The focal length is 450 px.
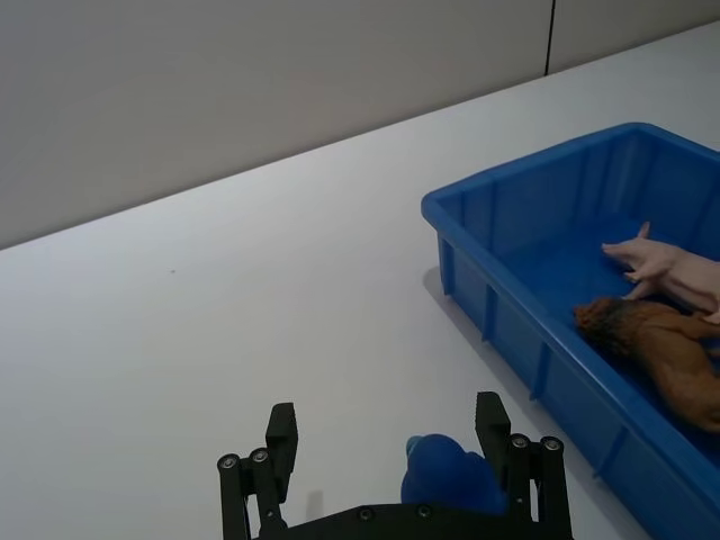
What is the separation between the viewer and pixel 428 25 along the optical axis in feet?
1.572

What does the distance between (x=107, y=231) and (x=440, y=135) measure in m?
0.346

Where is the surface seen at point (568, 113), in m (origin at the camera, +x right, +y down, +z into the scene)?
(0.226, -0.164, 0.481)

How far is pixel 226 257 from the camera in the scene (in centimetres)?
36.3

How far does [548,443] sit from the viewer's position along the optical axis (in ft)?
0.494

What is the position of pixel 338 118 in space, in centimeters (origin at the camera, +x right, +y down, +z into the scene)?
(-2.7, -16.2, 49.7)

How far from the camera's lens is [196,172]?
46.7 cm

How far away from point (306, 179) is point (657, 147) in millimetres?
293

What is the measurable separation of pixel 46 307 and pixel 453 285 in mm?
310

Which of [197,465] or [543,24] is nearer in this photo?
[197,465]

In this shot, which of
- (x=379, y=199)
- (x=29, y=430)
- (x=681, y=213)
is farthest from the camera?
(x=379, y=199)

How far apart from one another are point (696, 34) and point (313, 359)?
2.289 ft

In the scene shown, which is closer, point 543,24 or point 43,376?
point 43,376

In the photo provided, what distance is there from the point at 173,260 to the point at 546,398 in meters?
0.297

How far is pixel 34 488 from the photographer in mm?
235

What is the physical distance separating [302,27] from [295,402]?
0.355 meters

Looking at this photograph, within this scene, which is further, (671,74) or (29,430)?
(671,74)

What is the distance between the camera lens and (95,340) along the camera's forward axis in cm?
31.0

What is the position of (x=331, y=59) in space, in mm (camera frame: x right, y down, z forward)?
(-32, -212, 458)

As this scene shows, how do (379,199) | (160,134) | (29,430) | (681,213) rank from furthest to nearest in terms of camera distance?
1. (160,134)
2. (379,199)
3. (681,213)
4. (29,430)

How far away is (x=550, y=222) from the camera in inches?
12.38

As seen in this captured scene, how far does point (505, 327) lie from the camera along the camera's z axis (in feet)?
0.780

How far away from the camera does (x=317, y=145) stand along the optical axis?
19.87 inches
